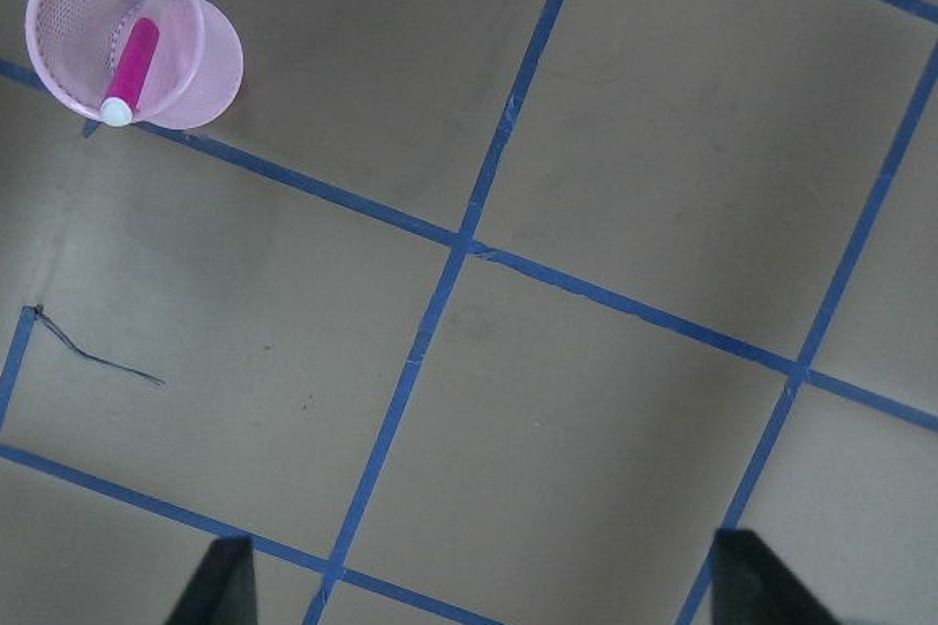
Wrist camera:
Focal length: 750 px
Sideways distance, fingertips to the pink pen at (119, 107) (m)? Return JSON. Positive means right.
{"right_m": -0.160}
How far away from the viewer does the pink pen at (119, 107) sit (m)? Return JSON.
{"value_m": 0.365}
